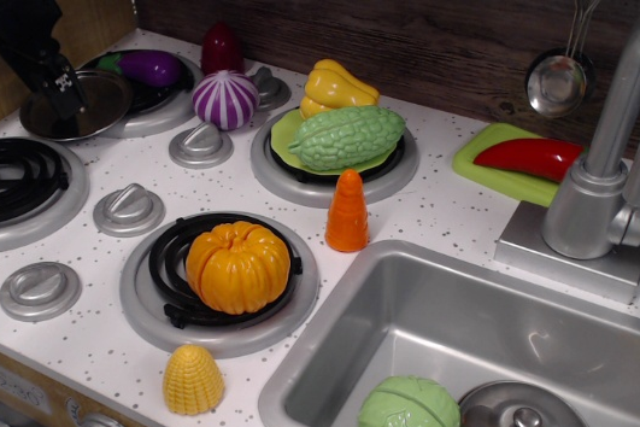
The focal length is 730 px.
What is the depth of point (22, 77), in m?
0.601
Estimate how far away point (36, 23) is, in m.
0.539
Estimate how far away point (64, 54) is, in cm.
54.3
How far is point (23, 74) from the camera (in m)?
0.600
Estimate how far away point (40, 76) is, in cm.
53.7
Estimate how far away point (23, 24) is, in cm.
53.2
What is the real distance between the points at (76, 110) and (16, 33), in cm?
7.2
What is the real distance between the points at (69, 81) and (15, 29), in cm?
5.0
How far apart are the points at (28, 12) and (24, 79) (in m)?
0.084
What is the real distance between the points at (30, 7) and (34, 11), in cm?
0.4
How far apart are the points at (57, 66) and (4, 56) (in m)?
0.079
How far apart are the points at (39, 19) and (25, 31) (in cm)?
1.3
